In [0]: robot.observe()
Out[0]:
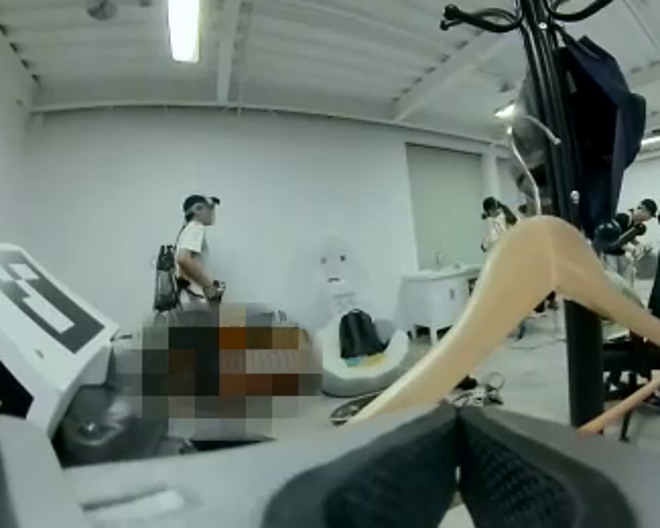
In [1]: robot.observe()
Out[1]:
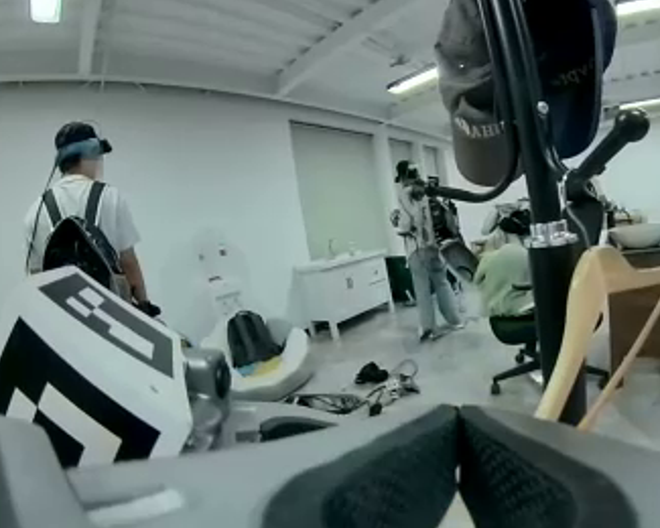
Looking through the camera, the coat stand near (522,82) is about 0.225 meters away.
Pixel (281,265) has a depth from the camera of 3.463 meters.
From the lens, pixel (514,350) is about 1.938 meters away.
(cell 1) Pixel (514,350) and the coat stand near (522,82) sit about 2.230 meters from each other.
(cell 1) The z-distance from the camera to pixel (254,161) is 3.370 meters.
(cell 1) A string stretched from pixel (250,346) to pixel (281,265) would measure 1.074 meters.
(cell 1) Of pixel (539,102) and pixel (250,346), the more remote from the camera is pixel (250,346).
